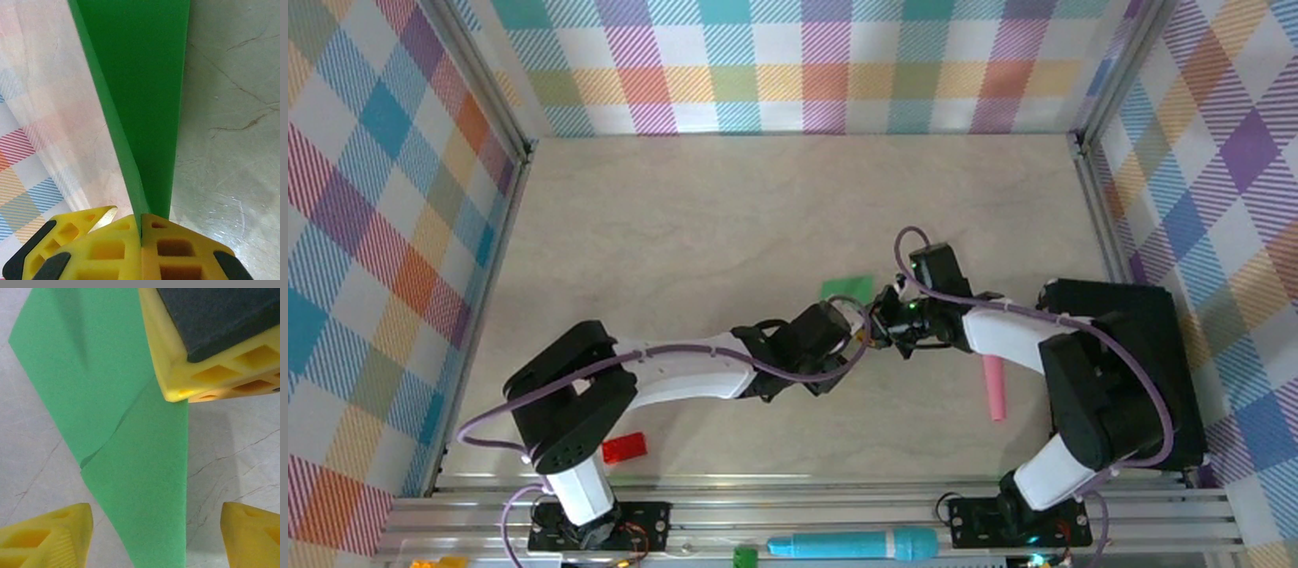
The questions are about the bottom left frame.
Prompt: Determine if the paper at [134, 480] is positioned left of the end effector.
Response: Yep

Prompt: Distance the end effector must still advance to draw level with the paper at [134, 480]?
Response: Roughly 2.7 cm

